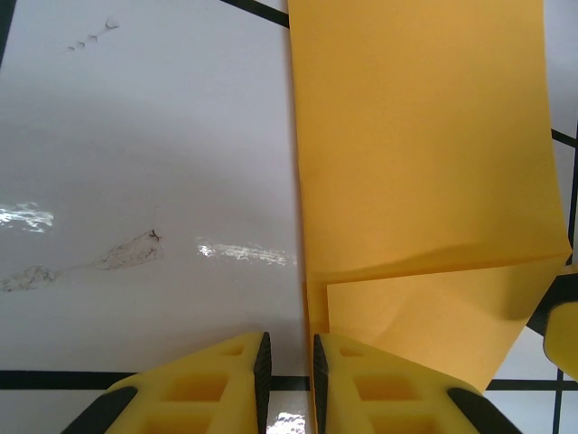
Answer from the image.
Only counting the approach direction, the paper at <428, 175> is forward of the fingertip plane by 4.3 centimeters.
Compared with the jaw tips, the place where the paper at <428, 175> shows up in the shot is higher.
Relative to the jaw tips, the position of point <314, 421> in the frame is lower.
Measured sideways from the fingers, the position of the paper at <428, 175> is 4.5 centimeters right.
